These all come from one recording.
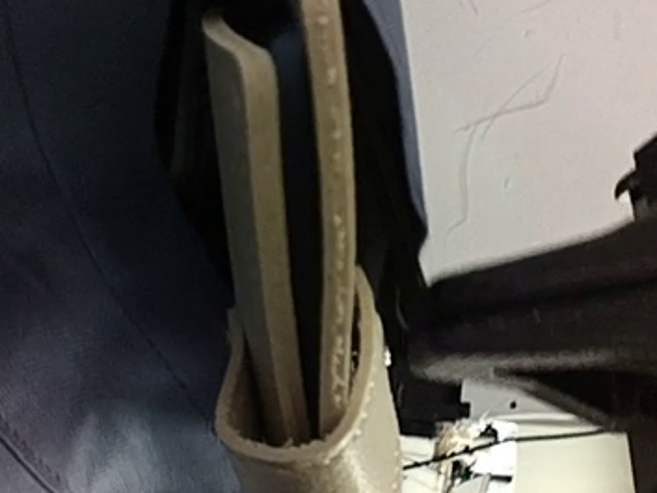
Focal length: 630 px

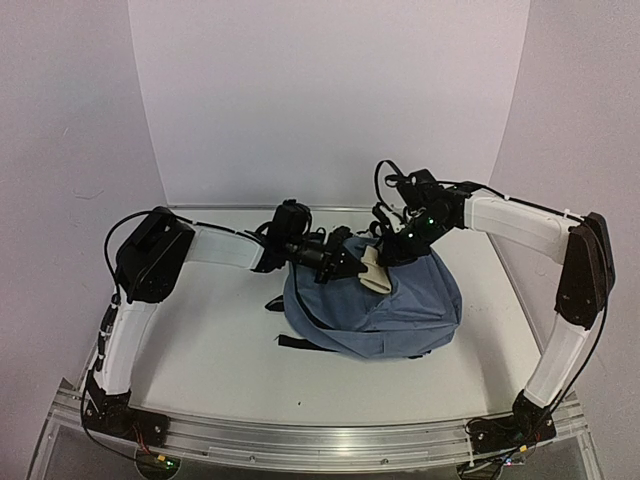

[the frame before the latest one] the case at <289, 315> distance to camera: 6.7 cm
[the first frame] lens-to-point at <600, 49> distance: 50.7 cm
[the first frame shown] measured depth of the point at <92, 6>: 7.9 cm
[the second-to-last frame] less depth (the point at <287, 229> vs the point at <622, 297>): the point at <287, 229>
